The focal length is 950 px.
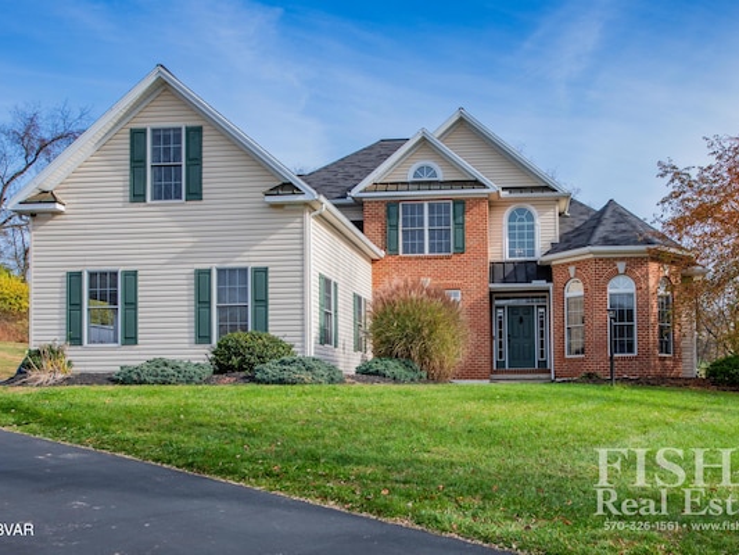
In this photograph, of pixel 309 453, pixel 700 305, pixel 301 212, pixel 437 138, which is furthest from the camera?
pixel 437 138

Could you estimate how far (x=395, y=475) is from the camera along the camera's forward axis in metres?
9.19

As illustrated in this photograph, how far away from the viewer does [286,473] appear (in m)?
9.28

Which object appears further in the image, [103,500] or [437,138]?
[437,138]

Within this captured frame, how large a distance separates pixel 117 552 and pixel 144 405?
6.24 meters

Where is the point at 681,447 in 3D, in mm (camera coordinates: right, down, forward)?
(3511, 1911, 10688)

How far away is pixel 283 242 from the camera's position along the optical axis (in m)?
19.2

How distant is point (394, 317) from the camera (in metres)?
20.1

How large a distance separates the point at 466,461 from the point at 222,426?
11.0 ft

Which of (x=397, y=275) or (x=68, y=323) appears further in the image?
(x=397, y=275)

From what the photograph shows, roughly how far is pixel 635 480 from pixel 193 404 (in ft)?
21.1

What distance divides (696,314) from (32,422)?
1628 centimetres

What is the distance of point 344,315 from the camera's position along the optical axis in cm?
2238

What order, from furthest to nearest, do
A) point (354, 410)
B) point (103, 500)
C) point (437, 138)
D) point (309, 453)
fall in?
point (437, 138)
point (354, 410)
point (309, 453)
point (103, 500)

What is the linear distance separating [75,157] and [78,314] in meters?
3.24

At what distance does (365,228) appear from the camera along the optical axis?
26.0 m

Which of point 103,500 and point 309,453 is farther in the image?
point 309,453

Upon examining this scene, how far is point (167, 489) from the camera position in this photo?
29.2ft

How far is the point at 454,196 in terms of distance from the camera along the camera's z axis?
84.3 feet

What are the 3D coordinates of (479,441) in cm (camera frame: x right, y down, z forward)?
(123, 185, 1071)

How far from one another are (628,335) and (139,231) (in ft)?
40.4

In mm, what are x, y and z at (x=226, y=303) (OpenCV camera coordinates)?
(-2890, 519, 19241)

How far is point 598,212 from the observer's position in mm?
26439
